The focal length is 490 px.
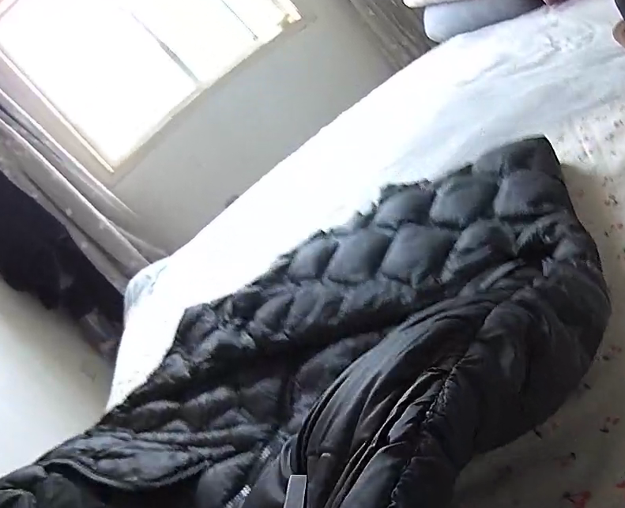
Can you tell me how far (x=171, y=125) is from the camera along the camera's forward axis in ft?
8.736

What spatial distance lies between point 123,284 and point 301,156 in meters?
1.314

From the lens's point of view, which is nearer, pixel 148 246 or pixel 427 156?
pixel 427 156

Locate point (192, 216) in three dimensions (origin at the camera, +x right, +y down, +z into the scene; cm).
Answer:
(-69.0, -23.0, 278.0)

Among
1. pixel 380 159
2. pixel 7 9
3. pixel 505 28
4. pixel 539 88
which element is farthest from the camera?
pixel 7 9

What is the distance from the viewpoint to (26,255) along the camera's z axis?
7.222 ft

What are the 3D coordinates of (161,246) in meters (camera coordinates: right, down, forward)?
(-0.870, -0.064, 2.752)

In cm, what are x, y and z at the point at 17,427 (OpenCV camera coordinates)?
(-111.6, 58.3, 150.0)

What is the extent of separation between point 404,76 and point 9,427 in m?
1.903

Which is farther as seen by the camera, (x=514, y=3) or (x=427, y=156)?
(x=514, y=3)

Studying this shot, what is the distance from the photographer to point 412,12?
2.662 meters

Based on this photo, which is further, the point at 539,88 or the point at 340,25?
the point at 340,25

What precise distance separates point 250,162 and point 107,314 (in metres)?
1.164

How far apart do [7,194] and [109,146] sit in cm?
72.8

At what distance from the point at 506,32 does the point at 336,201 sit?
890 millimetres

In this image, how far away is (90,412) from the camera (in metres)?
2.020

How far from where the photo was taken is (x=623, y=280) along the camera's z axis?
298mm

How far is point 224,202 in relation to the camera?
9.227 feet

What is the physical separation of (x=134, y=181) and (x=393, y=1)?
5.980 feet

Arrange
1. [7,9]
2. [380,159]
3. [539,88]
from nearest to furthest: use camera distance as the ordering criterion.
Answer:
[539,88], [380,159], [7,9]

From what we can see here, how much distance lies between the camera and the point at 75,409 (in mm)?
1944

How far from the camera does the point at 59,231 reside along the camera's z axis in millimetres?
2245

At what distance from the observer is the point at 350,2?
271.6 cm
